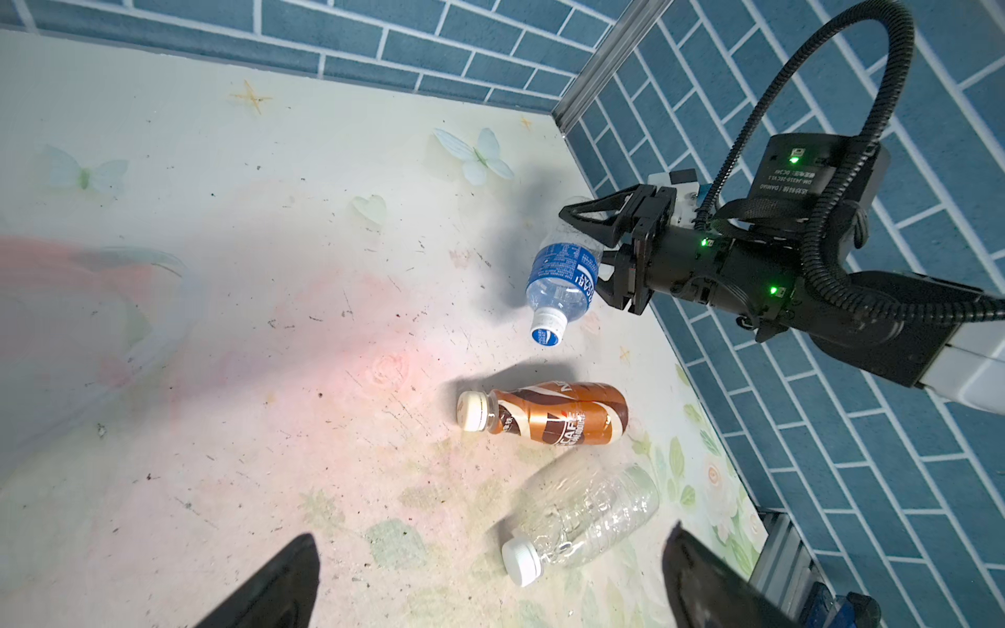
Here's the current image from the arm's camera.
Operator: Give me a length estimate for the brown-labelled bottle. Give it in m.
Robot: approx. 0.169 meters
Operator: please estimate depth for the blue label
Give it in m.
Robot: approx. 0.324 meters
